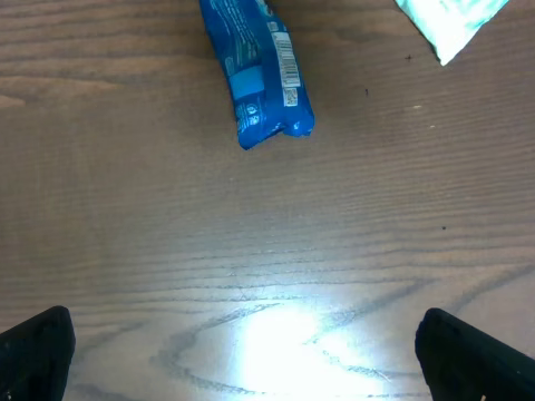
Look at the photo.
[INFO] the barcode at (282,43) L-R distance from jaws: Right: 2.6 cm
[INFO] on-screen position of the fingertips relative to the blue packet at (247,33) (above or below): Below
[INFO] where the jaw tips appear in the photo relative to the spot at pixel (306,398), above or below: Above
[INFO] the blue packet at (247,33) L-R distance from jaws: Right: 0.4 cm
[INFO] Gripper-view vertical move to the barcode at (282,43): Up
